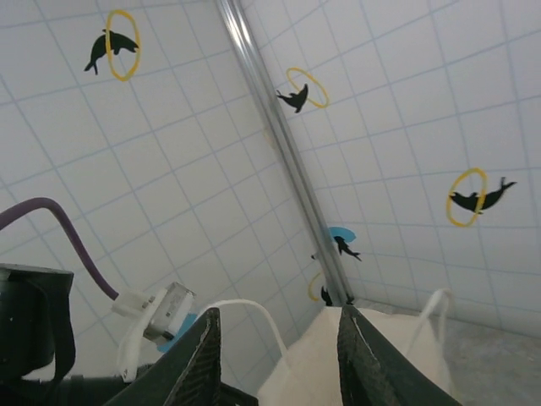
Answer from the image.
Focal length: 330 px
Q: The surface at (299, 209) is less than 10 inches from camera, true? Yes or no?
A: no
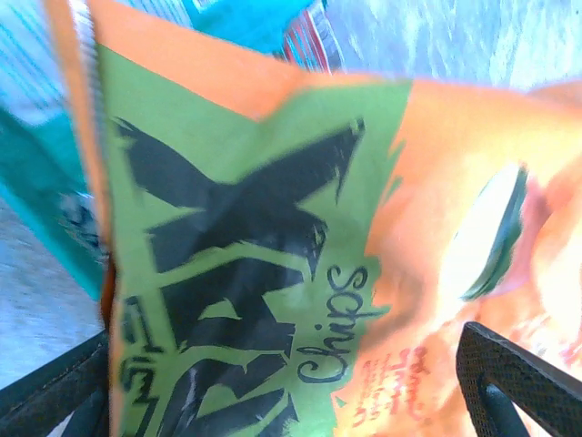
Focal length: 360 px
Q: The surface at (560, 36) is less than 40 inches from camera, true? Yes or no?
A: yes
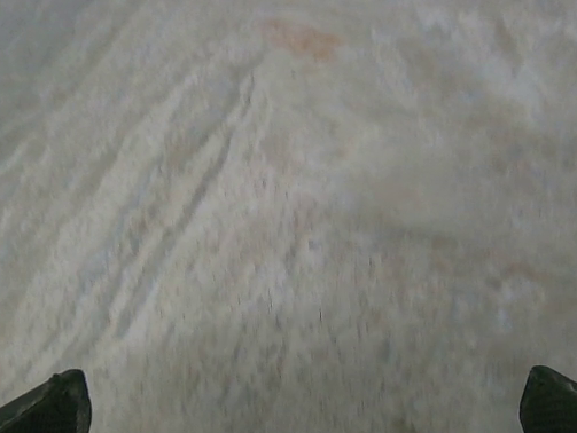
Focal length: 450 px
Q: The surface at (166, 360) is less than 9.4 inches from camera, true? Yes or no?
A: yes
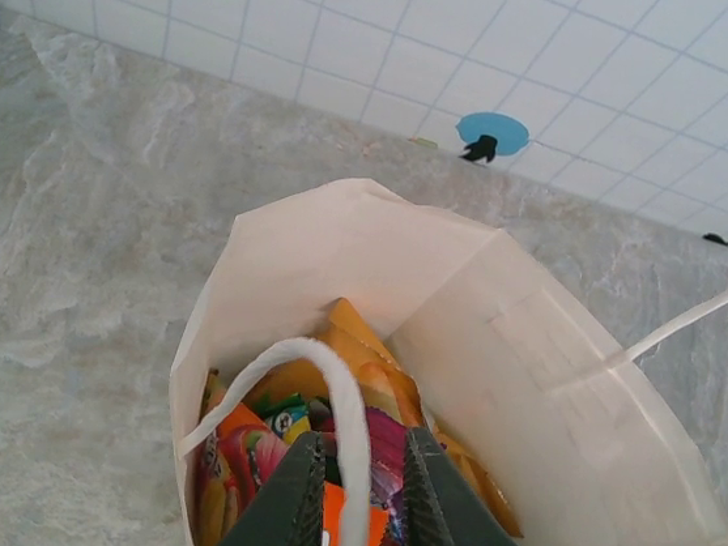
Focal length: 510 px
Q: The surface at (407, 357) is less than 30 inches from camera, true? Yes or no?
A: yes
